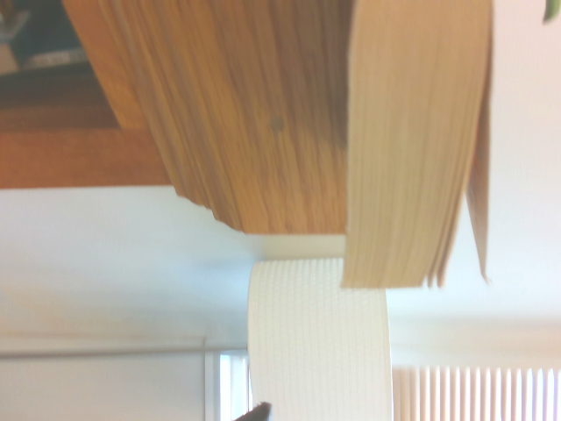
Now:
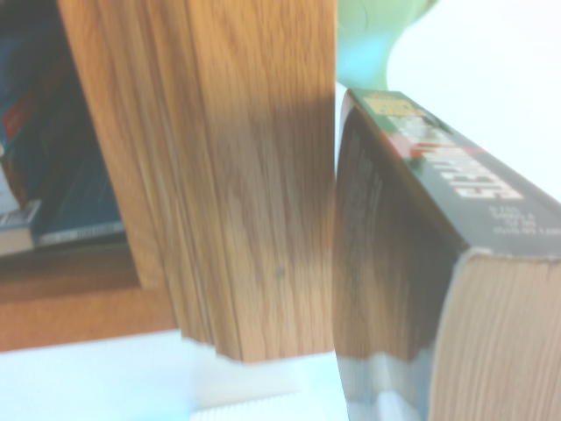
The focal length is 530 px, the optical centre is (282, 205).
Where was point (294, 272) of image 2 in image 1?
[295, 126]
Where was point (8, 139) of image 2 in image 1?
out of view
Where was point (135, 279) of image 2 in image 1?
[113, 118]
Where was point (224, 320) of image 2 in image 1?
[216, 179]
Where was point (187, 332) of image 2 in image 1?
[181, 190]
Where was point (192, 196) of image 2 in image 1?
[148, 3]
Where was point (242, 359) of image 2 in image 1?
[242, 228]
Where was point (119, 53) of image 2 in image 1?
out of view
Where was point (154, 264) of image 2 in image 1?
[129, 100]
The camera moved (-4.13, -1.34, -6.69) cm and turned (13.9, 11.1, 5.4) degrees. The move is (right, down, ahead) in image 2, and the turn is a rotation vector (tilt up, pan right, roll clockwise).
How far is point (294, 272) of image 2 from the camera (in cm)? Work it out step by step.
Same point in image 1: (295, 126)
Lens distortion: small
Corrected for the turn = (295, 126) rotated by (-13.9, -11.1, -5.4) degrees = (190, 259)
Shift in x = 190 - 294 = -104 px
Pixels from centre = 190 - 282 = -92 px
Depth = (focal length * move right - pixels from centre * move ahead) / shift = (530 * (-4.13) - (-92) * (-6.69)) / (-104) = (-2188.9 - 615.48) / (-104) = -2804.38 / (-104) = 27.0 cm
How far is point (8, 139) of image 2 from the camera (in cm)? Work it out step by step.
Same point in image 1: out of view, so can't triangulate
Estimated depth ≈ 30.9 cm
